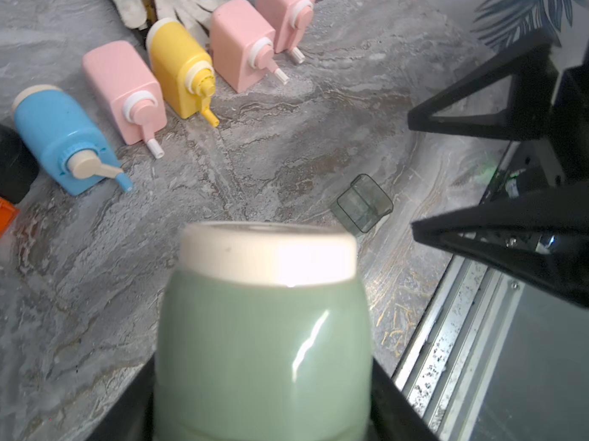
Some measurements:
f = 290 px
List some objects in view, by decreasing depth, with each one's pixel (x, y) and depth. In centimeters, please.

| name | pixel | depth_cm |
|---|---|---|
| yellow pump bottle | [184, 71] | 29.3 |
| pink pump bottle | [124, 86] | 27.1 |
| blue pump bottle | [58, 132] | 23.9 |

